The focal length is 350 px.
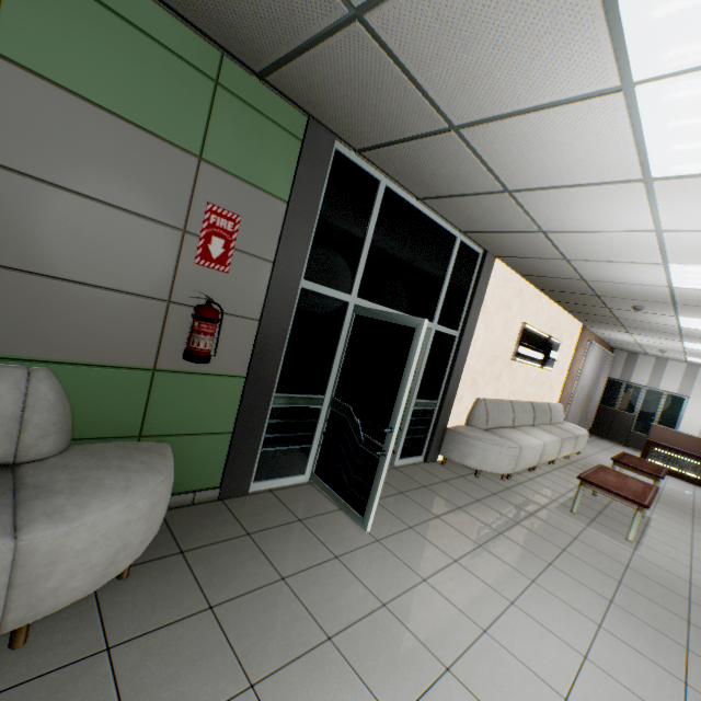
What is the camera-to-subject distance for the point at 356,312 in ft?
12.1

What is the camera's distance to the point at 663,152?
85.2 inches

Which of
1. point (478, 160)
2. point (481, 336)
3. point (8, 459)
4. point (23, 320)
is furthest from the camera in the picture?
point (481, 336)

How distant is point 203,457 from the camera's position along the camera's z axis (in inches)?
115

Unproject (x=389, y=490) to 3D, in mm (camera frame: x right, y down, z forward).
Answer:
(458, 1644, 4125)

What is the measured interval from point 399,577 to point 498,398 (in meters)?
4.84

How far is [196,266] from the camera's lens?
2525mm

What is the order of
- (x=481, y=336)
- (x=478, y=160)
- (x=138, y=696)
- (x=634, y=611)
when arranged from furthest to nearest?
(x=481, y=336) → (x=634, y=611) → (x=478, y=160) → (x=138, y=696)

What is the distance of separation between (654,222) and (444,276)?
2.15 m

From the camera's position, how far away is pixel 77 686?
59.0 inches

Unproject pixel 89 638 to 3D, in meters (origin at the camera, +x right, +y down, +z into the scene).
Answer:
(-1.26, 1.39, 1.70)

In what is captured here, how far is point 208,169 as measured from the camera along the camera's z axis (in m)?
2.43

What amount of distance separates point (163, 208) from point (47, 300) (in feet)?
2.87

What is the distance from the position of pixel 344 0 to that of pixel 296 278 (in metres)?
1.80

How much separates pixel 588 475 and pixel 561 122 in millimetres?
4794

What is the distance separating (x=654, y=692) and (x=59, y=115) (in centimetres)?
493

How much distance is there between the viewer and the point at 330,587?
241cm

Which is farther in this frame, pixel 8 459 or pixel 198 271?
pixel 198 271

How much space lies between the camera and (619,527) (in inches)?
190

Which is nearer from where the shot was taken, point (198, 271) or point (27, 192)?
point (27, 192)

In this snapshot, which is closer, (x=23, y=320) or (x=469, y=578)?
(x=23, y=320)

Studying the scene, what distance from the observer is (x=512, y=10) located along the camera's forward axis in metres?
1.54

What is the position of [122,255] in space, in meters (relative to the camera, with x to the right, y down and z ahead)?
(-1.44, -0.60, 2.21)
